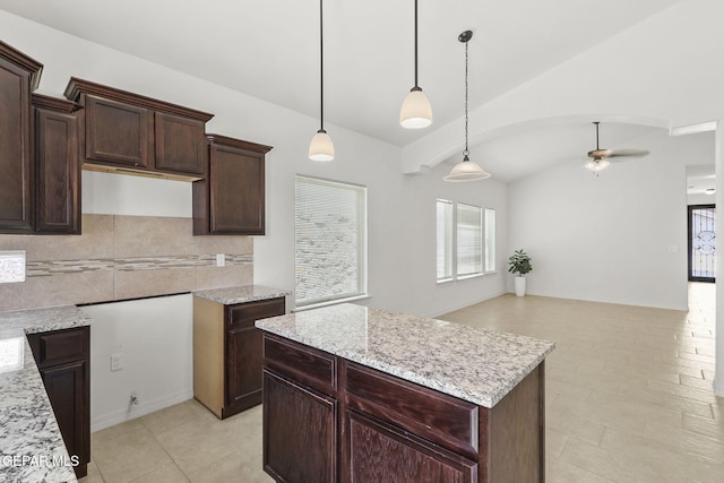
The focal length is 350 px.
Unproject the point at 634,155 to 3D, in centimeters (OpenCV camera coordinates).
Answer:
(426, -134, 548)

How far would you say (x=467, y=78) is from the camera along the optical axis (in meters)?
3.88

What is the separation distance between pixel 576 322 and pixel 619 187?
3475mm

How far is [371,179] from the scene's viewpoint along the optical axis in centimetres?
485

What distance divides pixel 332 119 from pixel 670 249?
7142 mm

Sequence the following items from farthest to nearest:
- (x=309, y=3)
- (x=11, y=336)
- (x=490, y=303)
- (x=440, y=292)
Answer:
(x=490, y=303) → (x=440, y=292) → (x=309, y=3) → (x=11, y=336)

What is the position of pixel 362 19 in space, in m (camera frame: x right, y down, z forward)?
(0.00, -1.80, 2.85)

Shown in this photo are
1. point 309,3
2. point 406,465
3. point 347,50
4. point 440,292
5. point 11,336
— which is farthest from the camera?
point 440,292

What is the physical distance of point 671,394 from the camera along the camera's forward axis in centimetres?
322

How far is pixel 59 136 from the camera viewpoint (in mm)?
2174

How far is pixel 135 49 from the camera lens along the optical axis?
2.68 m

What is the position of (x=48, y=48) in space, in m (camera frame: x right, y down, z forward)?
(-2.14, -1.32, 2.39)

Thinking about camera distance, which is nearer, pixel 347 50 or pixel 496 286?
pixel 347 50

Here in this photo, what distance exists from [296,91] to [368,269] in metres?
2.40

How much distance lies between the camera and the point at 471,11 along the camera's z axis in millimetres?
2996

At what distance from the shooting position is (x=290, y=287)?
12.6ft

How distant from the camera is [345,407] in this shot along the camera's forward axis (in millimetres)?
1508

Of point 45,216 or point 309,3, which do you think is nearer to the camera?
point 45,216

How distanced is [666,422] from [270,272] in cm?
361

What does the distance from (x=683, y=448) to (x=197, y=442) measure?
336cm

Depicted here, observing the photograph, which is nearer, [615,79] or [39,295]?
[39,295]

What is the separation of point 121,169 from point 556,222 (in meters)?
8.58

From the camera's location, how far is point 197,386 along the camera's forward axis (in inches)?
122
